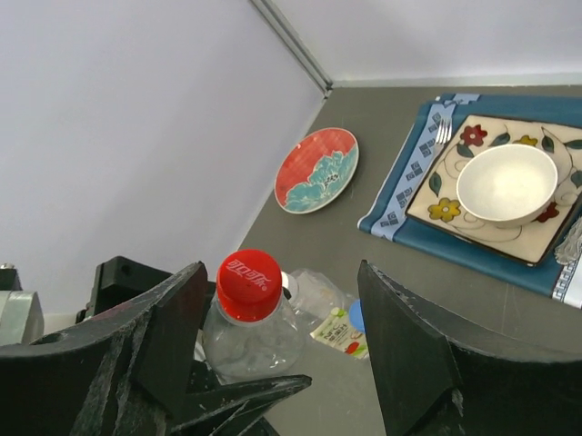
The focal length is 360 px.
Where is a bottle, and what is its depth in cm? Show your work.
Pixel: (253, 336)
Edge pixels: (203, 333), (287, 302)
Size in the image = √((287 − 203)² + (333 − 302)²) = 90 px
Physical size ≈ 4.9 cm
Distance from the camera = focal length × physical size / size in the image = 360 × 4.9 / 90 = 19.6 cm
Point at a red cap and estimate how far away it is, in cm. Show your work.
Pixel: (249, 290)
Edge pixels: (249, 249), (249, 321)
Size in the image = 321 − 249 = 72 px
Physical size ≈ 3.2 cm
Distance from the camera = focal length × physical size / size in the image = 360 × 3.2 / 72 = 16.0 cm
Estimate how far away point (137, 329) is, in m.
0.081
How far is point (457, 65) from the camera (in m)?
0.678
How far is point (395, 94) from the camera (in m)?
0.773
